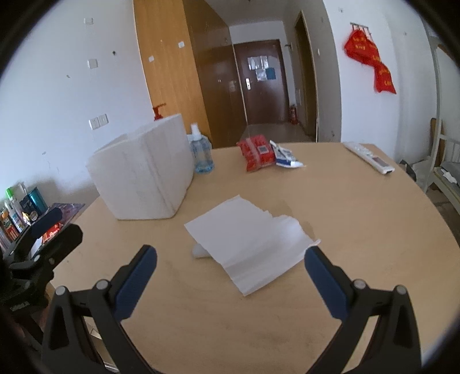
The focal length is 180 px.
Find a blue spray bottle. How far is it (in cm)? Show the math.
Position in the image: (201, 152)
Edges: (195, 123), (206, 173)
Apparent size = √((206 - 195)² + (173 - 123)²) = 51 px
True size ≈ 12.7 cm
Depth = focal length · true size / apparent size = 180 · 12.7 / 51 = 44.8 cm
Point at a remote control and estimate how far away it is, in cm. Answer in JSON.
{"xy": [369, 156], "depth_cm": 33.6}
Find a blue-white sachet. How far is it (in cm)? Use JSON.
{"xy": [285, 156], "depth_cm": 39.4}
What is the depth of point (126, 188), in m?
0.280
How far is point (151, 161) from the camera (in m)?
0.252
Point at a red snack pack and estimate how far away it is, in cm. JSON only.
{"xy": [256, 154], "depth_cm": 39.6}
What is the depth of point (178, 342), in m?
0.131
